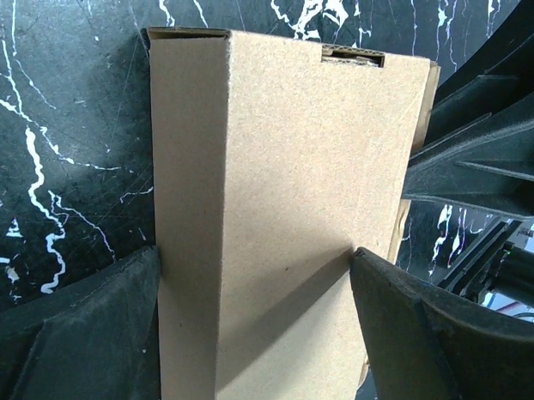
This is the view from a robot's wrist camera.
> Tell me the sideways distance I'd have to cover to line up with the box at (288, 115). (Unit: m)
0.010 m to the right
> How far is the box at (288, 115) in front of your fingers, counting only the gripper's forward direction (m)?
0.006 m
